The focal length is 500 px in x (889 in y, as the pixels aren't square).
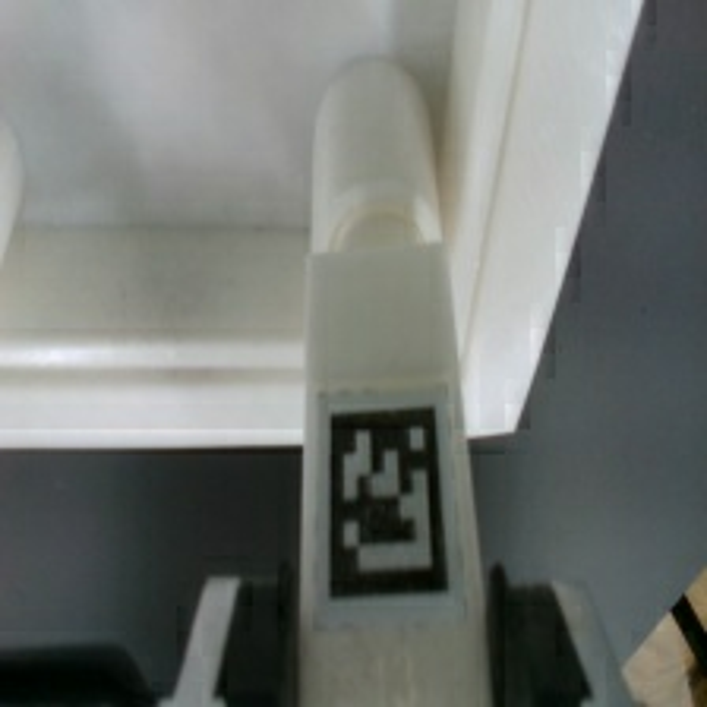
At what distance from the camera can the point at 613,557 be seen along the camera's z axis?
27.7 cm

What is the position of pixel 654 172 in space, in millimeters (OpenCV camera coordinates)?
(88, -29, 149)

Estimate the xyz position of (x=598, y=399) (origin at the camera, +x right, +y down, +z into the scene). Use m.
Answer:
(0.098, 0.012, 0.205)

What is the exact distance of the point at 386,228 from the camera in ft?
0.38

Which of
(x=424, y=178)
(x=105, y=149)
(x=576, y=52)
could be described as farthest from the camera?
(x=105, y=149)

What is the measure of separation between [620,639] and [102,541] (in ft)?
1.08

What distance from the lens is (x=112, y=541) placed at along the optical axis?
264 millimetres

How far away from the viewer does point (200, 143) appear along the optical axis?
0.458 feet

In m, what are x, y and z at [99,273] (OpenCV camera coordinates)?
(-0.077, -0.013, 0.149)

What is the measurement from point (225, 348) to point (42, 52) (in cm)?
6.2

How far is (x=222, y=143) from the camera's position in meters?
0.14

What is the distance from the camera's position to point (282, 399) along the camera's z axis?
149 millimetres

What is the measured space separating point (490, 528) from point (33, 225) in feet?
0.70

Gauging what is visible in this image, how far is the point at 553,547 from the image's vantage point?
0.27m

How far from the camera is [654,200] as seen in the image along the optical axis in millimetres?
154

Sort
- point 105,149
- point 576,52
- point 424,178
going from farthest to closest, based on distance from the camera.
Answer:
point 105,149, point 424,178, point 576,52

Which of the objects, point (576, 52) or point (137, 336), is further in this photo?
point (137, 336)

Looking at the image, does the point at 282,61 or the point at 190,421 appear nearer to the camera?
the point at 282,61

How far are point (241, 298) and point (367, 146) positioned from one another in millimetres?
51

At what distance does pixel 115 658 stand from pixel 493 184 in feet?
1.13

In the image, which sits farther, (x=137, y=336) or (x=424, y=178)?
(x=137, y=336)

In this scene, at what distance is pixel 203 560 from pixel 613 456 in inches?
8.27

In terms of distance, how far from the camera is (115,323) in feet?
0.47
